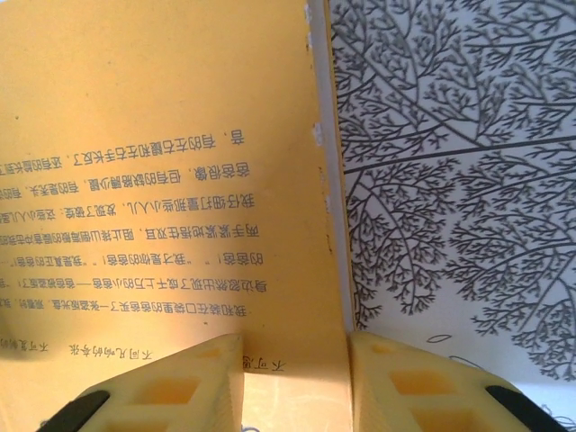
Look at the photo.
> How much greater is the camera distance to the spot at x=40, y=224 than to the spot at x=413, y=28 in centimeters?
2.5
> Estimate how far from the lens the spot at x=348, y=228 is. (Unit: centimeters)
9.1
> Can you tell how far the spot at x=283, y=151 is from the camera in centimeters?
7.8
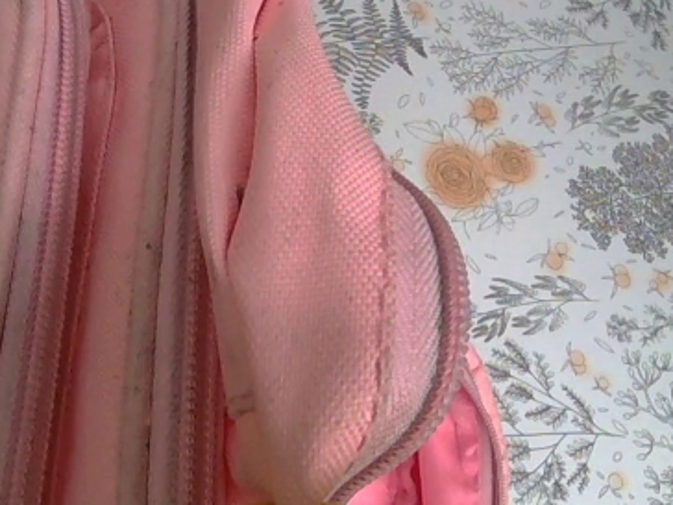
> Estimate how far from the lens the spot at x=524, y=148 is. (Unit: centimeters)
47.1
> Can you tell how far the spot at x=640, y=350 is from the camera in centimeters?
44.1
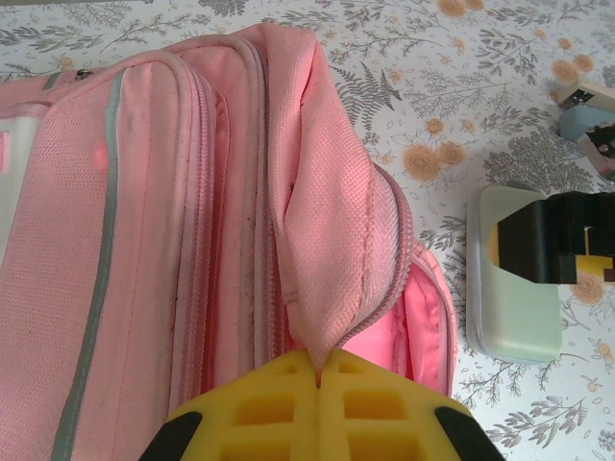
> Estimate how far from the lens the spot at x=531, y=349 is. (Unit: centimeters)
33.5
> Can you tell how far the spot at x=374, y=397 is from the camera in centimeters?
7.2
